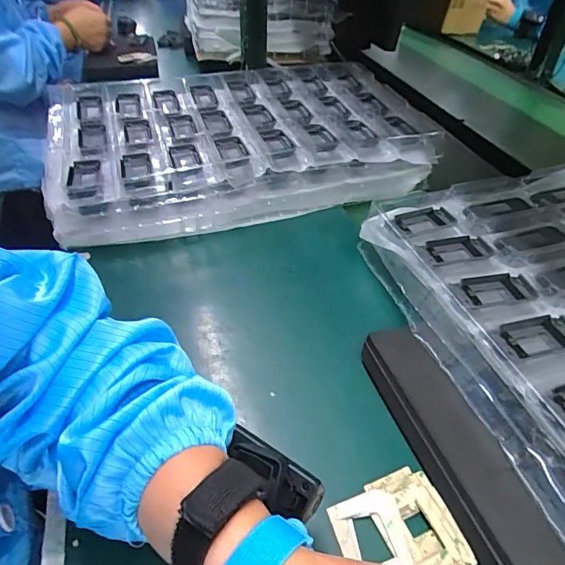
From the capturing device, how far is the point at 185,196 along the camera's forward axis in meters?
0.529

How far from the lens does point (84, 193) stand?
500mm

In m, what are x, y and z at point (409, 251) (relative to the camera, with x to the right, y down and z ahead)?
(0.130, -0.032, 0.452)

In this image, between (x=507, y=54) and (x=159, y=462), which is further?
(x=507, y=54)

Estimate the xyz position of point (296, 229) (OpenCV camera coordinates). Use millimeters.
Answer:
(19, -69, 584)

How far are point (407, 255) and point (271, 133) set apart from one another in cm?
26.8

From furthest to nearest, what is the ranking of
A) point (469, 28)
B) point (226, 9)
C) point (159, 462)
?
point (469, 28), point (226, 9), point (159, 462)

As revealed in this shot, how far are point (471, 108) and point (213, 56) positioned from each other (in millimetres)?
589

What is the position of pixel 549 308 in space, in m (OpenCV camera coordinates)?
(0.236, 0.023, 0.393)

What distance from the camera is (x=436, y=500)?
12.66 inches

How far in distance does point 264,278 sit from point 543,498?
0.346 metres

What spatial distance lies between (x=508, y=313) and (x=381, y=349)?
0.115 metres

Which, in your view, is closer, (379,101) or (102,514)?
(102,514)

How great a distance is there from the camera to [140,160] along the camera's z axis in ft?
1.815

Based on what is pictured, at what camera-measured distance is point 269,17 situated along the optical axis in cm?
91.2

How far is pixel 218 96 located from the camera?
2.242 feet

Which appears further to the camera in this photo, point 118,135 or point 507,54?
point 507,54

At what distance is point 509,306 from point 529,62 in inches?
38.15

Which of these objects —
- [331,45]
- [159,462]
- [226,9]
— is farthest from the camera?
[331,45]

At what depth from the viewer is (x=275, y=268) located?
54.8cm

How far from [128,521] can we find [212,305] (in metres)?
0.308

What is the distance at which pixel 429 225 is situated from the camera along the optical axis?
492mm

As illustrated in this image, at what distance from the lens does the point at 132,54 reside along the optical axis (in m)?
0.974
